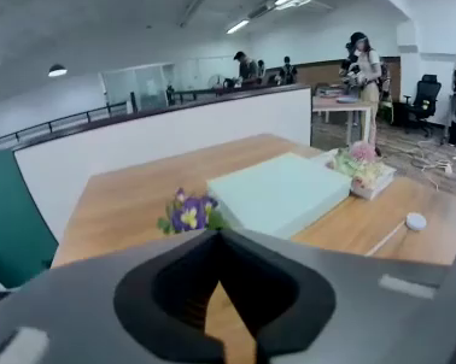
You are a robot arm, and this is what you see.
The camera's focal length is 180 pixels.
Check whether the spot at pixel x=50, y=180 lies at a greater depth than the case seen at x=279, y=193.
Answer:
Yes
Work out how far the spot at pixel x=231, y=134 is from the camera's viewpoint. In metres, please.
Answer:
1.002 m
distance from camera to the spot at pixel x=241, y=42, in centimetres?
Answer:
511.2 cm
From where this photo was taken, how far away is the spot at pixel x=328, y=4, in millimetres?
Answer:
2791 mm
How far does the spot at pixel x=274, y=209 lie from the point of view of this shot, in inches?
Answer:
15.9 in
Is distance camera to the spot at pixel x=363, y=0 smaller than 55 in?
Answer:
No
